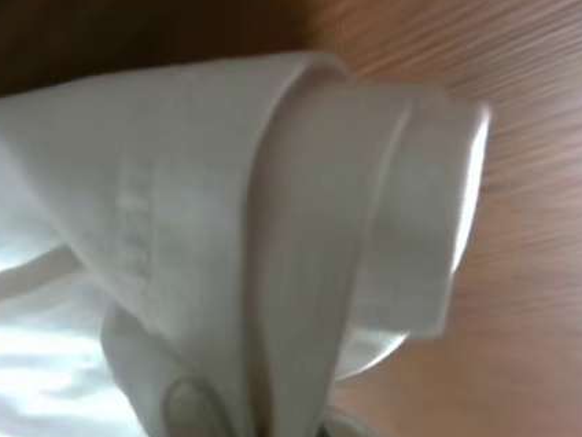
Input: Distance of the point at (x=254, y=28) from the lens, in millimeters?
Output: about 87 millimeters
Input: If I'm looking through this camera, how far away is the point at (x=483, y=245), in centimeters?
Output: about 10.8 centimeters
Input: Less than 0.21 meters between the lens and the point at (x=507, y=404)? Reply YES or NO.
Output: YES
